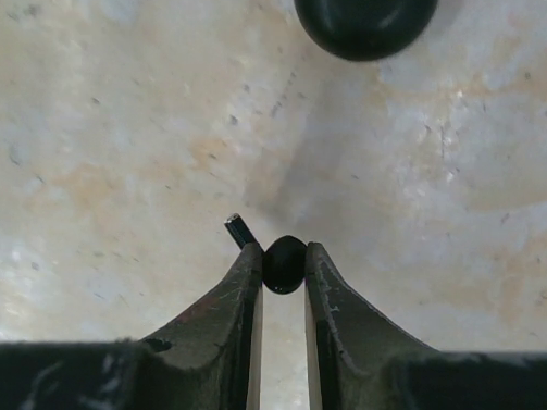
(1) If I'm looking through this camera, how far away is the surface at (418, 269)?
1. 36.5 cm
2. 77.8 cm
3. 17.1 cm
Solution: 3. 17.1 cm
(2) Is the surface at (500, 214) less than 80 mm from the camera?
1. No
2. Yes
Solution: 1. No
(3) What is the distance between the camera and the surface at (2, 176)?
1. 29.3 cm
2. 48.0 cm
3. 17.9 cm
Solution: 3. 17.9 cm
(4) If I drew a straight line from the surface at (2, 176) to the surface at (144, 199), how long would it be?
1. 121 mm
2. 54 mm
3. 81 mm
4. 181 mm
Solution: 2. 54 mm
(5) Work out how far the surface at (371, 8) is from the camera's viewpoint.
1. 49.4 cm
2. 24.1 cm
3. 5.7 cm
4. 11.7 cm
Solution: 4. 11.7 cm
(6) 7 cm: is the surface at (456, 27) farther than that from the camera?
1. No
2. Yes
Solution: 2. Yes
